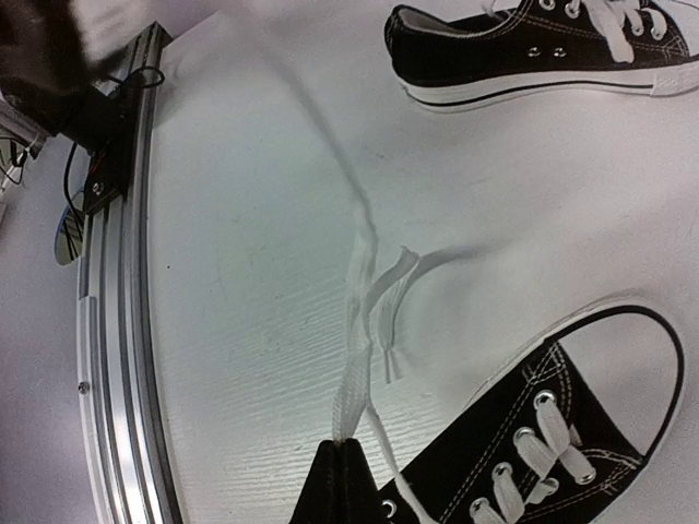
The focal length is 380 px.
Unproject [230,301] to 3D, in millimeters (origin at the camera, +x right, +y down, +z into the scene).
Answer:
(-75, 27, 248)

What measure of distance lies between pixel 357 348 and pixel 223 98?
0.881 feet

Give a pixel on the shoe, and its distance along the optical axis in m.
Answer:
(569, 437), 0.120 m

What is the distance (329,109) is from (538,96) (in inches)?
6.02

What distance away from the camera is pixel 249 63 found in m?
0.332

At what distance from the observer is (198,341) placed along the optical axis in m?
0.249

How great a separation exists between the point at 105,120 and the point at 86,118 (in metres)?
0.023

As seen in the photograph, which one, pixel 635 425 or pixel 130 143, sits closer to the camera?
pixel 635 425

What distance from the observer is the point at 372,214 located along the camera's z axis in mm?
229

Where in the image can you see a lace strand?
[355, 360]

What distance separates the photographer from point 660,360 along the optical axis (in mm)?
114

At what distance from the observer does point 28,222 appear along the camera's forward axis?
1.387 ft

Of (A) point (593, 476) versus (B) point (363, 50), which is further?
(B) point (363, 50)

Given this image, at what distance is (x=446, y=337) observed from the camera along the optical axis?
0.191 m

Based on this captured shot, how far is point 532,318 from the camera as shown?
0.176 m

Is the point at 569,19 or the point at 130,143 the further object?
the point at 130,143

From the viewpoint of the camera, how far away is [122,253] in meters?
0.304

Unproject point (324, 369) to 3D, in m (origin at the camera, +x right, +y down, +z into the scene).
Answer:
(-0.010, 0.061, 0.210)

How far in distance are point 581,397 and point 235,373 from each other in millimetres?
197
